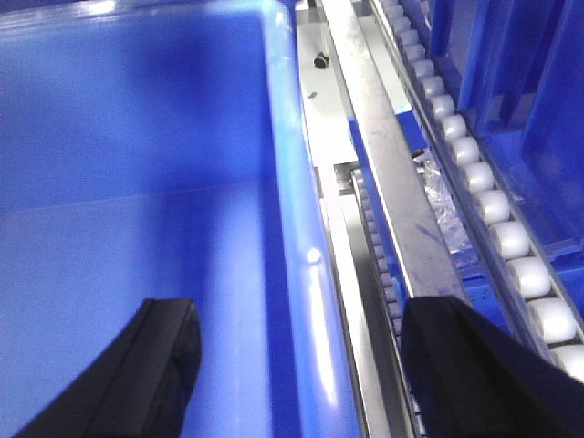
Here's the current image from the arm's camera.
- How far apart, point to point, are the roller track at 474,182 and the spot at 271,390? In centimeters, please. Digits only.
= 26.1
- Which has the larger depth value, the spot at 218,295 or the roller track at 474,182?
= roller track at 474,182
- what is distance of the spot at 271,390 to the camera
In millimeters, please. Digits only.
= 306
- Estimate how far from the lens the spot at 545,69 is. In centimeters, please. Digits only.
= 35.1
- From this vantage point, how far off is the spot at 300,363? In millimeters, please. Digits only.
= 158
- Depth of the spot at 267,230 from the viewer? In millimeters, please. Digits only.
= 380
